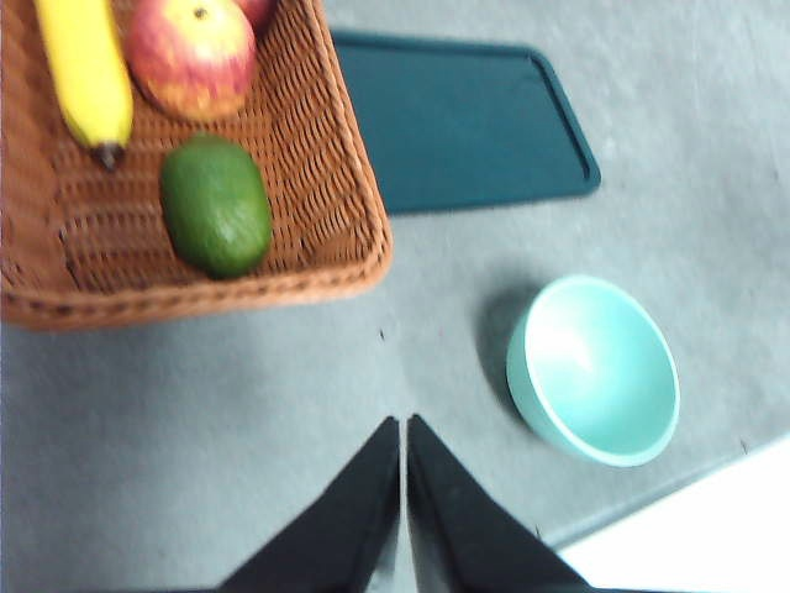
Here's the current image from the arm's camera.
Which side of the frame should the arm head for if it wants to avoid the red-yellow apple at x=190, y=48: left or right?
Right
Dragging the yellow banana to the right in the image: toward the centre or away from the centre?
Toward the centre
